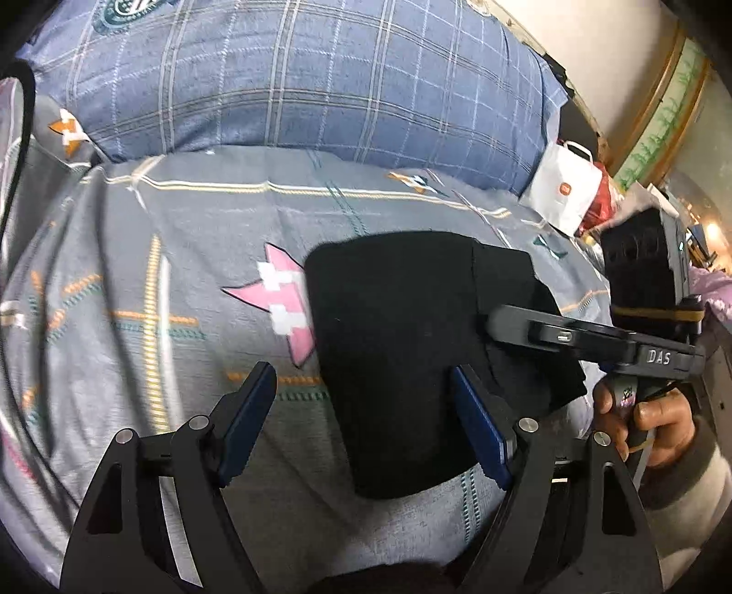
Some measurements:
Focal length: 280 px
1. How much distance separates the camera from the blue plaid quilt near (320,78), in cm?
31.2 cm
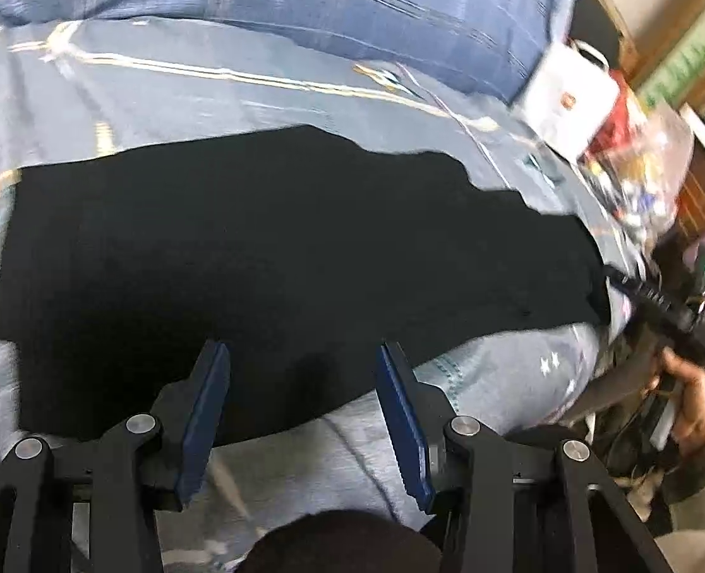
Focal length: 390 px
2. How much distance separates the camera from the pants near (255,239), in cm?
17.3 cm
